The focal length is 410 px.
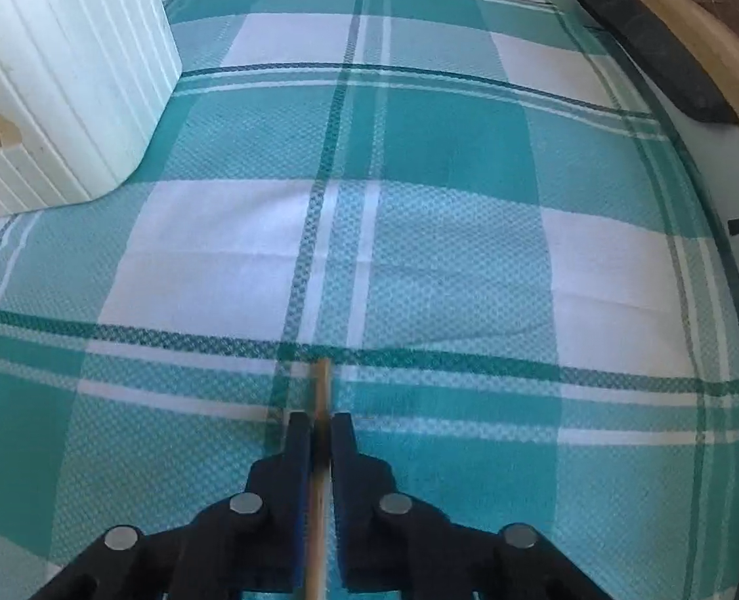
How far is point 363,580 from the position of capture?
0.065 m

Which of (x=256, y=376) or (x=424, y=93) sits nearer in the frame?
(x=256, y=376)

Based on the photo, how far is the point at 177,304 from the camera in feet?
0.455

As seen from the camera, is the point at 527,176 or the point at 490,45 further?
the point at 490,45

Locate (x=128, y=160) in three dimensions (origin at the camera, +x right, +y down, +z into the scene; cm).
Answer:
(-11.2, -6.8, 15.9)

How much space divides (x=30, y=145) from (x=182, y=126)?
8.2cm

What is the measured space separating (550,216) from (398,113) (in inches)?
3.51

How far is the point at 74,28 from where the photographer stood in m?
0.094

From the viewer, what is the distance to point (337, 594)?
10.1 cm

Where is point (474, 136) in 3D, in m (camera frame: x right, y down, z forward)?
(0.054, -0.081, 0.184)

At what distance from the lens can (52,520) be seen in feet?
0.319

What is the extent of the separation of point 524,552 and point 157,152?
0.701 feet

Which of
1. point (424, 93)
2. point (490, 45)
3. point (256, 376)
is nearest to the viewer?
point (256, 376)

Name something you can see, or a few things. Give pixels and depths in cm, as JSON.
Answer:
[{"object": "single chopstick", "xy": [323, 389], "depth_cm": 12.9}]

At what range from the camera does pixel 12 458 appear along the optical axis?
0.104 m

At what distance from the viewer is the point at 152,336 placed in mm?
132

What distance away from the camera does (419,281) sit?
14.8 cm

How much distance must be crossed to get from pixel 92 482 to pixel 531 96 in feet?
0.940
